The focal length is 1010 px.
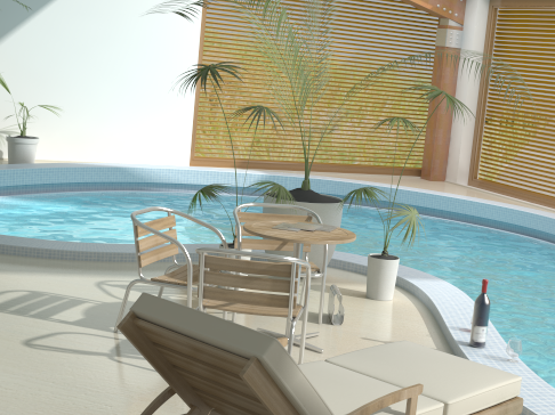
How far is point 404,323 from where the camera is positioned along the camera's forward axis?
711 centimetres

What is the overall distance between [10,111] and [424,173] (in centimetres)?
656

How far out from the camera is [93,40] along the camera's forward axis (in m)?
14.2

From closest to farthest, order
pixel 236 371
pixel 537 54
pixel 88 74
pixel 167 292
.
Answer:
pixel 236 371 < pixel 167 292 < pixel 88 74 < pixel 537 54

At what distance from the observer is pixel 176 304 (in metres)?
3.66

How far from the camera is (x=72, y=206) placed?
12290 mm

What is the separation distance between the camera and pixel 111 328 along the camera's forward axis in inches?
252

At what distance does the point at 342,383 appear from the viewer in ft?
13.9

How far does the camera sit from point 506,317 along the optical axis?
339 inches

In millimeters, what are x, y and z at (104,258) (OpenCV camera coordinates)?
(-1369, 405, 8269)

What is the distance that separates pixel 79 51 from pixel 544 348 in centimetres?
861

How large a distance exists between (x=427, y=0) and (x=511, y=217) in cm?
426

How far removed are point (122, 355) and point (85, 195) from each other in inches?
299

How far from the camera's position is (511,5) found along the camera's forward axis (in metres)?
15.4

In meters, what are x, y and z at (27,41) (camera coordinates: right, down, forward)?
(-3.29, -2.21, 13.85)

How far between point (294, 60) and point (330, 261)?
1924 millimetres

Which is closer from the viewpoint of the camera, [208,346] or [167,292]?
[208,346]

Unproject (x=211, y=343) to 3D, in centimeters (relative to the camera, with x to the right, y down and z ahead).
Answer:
(-22, 46, 348)

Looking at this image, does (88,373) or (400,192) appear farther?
(400,192)

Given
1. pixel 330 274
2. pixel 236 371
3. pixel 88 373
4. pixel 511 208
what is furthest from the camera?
pixel 511 208

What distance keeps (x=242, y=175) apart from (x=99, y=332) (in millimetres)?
8270

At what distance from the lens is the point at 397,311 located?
24.4 feet
